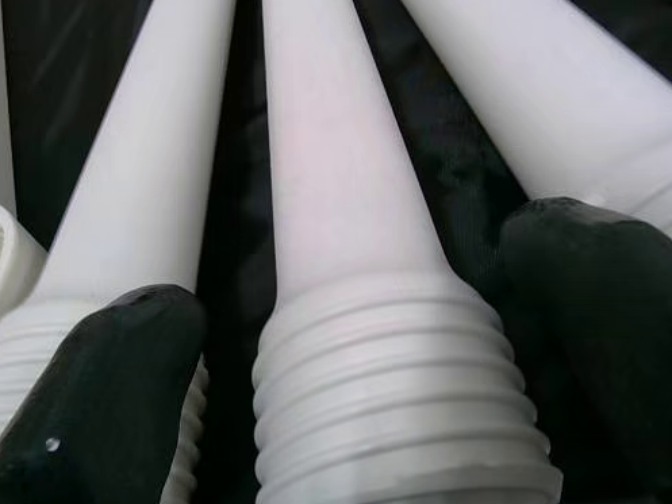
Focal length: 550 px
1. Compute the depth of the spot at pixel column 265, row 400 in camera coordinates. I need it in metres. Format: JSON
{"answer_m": 0.093}
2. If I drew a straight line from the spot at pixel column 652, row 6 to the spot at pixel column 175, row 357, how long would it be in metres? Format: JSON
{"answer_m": 0.189}
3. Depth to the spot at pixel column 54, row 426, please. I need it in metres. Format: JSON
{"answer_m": 0.060}
